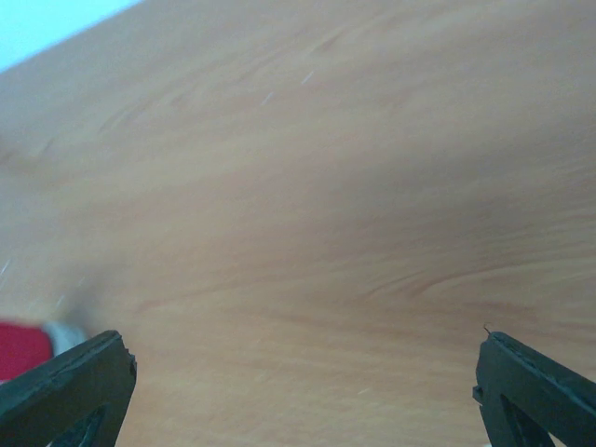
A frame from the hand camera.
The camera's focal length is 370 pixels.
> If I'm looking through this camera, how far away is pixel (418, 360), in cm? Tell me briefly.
It's roughly 17.2 centimeters from the lens.
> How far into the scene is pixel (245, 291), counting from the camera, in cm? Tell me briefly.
Close to 22.7 centimeters.
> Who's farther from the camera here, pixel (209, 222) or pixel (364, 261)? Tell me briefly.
Pixel (209, 222), it's more distant.
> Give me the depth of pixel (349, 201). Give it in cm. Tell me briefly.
22.0 centimeters or so.
